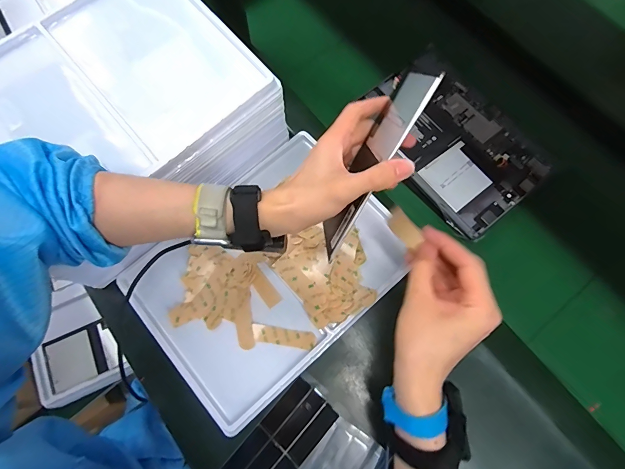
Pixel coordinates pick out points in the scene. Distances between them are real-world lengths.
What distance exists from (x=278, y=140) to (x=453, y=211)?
0.831 feet

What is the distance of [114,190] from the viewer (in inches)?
12.20

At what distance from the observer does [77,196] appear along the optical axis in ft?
0.958

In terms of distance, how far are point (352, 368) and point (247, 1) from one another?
574 mm

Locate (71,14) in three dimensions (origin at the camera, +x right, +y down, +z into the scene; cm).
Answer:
(-28.2, -25.7, 41.6)

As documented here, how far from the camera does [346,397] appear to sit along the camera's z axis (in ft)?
1.369

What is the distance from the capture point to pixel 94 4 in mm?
414

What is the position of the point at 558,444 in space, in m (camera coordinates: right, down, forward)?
(0.272, 0.232, 0.394)

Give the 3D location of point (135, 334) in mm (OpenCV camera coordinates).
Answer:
(-222, 125, 445)

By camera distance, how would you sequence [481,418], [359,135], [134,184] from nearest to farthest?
[134,184] → [359,135] → [481,418]

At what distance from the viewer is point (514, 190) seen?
47.7 centimetres

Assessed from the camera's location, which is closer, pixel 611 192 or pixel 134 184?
pixel 134 184

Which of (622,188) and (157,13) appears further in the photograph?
(622,188)

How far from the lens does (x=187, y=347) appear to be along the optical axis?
0.430 meters

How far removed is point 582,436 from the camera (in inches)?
15.25

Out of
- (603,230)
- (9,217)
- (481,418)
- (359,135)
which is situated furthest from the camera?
(603,230)

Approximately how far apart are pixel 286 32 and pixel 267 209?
0.424m

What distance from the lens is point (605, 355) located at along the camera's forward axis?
492 millimetres

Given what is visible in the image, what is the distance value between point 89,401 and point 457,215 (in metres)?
0.684

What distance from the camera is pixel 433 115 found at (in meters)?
0.508

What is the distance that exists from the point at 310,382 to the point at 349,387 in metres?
0.047

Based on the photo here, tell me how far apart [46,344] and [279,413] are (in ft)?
1.552

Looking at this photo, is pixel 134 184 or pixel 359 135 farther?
pixel 359 135
